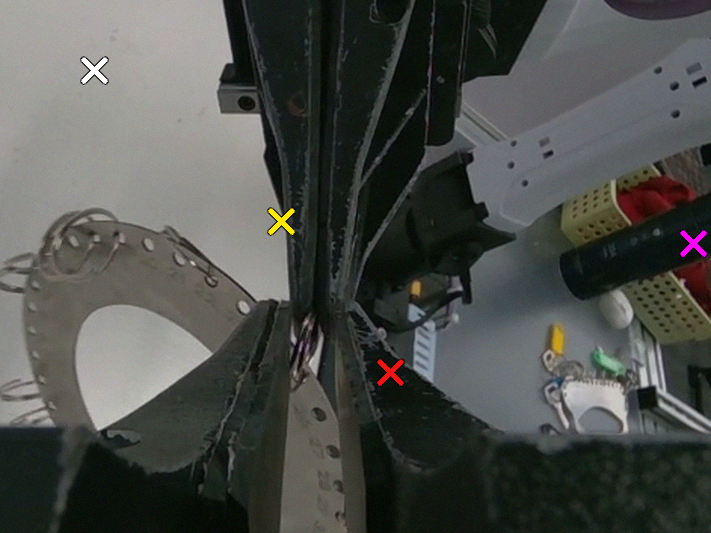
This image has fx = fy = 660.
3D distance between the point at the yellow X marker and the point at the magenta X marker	490mm
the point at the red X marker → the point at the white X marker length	478mm
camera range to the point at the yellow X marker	571mm
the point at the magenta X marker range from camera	766mm
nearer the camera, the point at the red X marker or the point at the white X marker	the point at the red X marker
